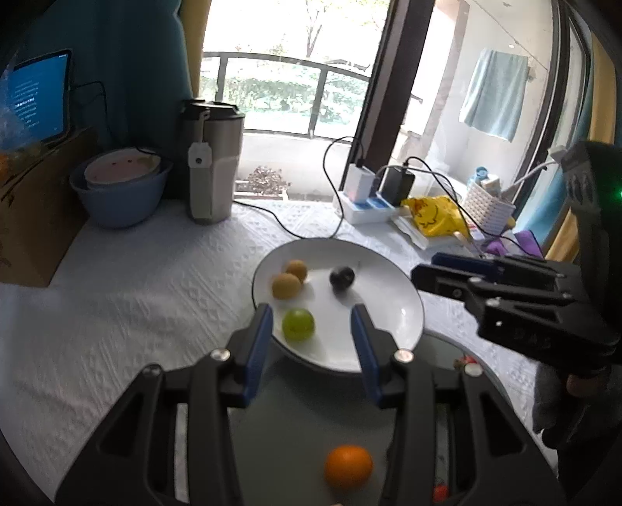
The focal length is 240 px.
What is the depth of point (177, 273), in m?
0.236
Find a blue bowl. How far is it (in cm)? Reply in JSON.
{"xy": [121, 187], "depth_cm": 20.4}
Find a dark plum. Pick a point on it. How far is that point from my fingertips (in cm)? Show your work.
Where the fingertips would meet: at (308, 313), depth: about 13.1 cm
Dark plum: at (342, 277), depth: about 24.9 cm
Forward = object depth - fingertip depth = 24.9 - 13.1 = 11.8 cm
Right of the fingertips: about 3.6 cm
Down from the fingertips: about -0.7 cm
Distance = sqrt(forward^2 + right^2 + down^2) = sqrt(11.8^2 + 3.6^2 + (-0.7)^2) = 12.4 cm
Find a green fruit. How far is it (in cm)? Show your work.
Pixel: (297, 324)
Edge pixels: (281, 327), (315, 324)
Apparent span = sqrt((315 - 281)^2 + (327 - 324)^2) = 34 px
True span: about 2.9 cm
Depth = focal length * true span / apparent span = 240 * 2.9 / 34 = 20.5 cm
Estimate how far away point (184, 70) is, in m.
0.198
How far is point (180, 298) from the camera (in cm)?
21.3
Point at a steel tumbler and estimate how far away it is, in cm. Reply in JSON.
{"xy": [212, 164], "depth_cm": 25.3}
